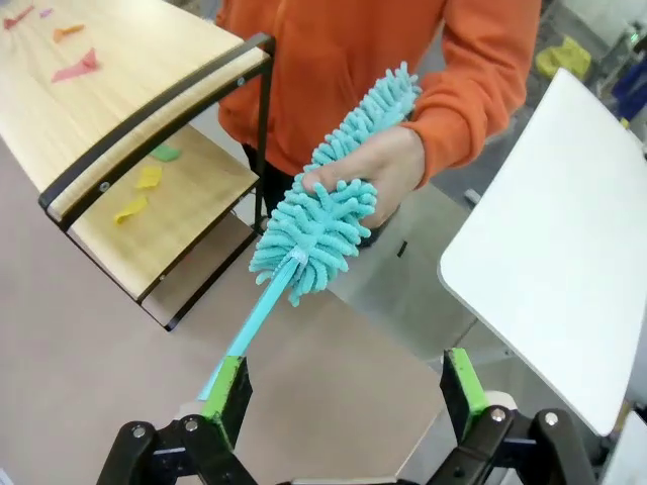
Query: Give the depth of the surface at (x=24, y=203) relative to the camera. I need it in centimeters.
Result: 50.3 centimeters
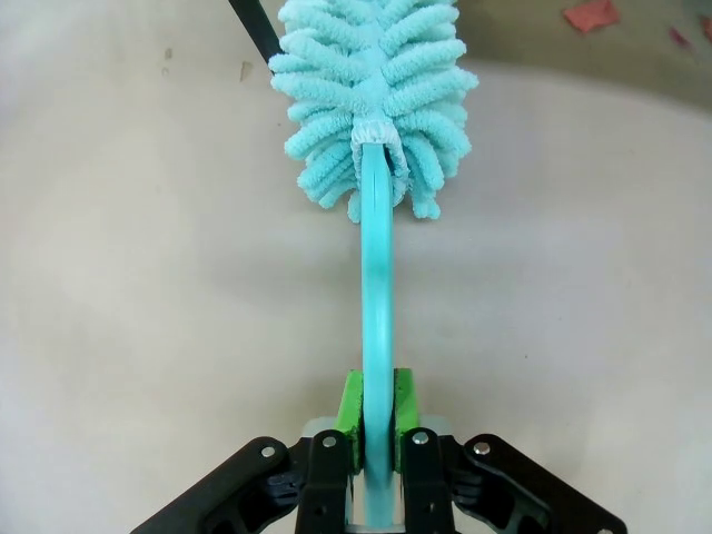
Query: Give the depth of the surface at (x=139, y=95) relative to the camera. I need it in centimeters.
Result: 21.4 centimeters
